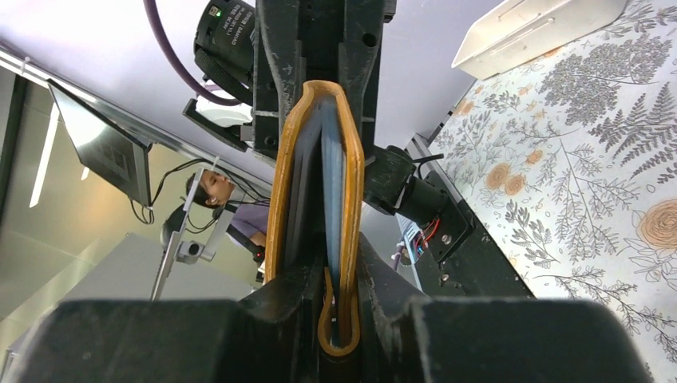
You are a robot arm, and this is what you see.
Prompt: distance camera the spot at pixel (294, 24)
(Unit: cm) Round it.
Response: 16 cm.

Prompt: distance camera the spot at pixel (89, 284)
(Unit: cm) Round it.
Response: 203 cm.

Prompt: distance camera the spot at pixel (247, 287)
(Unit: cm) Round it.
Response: 273 cm.

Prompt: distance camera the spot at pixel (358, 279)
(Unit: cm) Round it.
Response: 9 cm.

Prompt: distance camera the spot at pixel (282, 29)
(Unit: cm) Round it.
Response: 16 cm.

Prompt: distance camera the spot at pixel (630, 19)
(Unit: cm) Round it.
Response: 37 cm.

